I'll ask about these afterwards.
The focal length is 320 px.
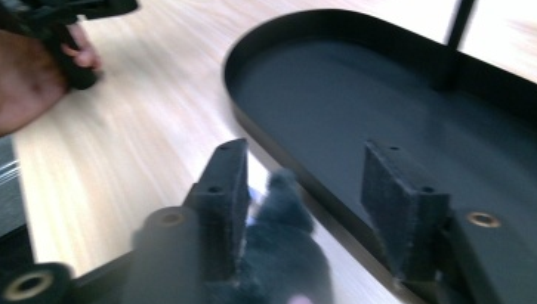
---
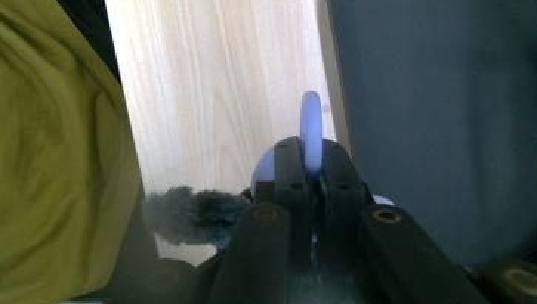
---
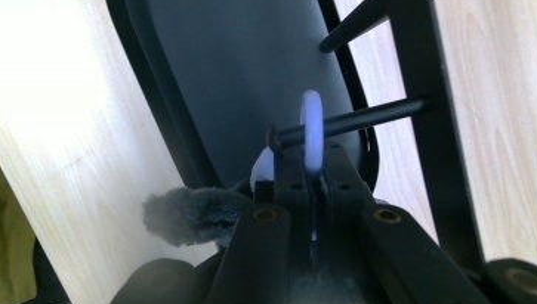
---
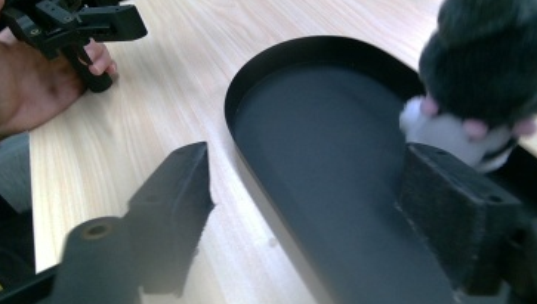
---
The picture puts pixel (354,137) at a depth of 25 cm.
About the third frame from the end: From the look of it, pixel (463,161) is 23 cm from the camera.
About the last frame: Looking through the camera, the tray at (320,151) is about 25 cm away.
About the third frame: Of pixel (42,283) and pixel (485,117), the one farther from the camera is pixel (42,283).
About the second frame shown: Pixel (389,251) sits 6 cm from the camera.
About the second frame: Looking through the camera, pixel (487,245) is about 24 cm away.
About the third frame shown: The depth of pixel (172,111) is 27 cm.
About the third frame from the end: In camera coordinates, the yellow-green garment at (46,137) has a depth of 29 cm.
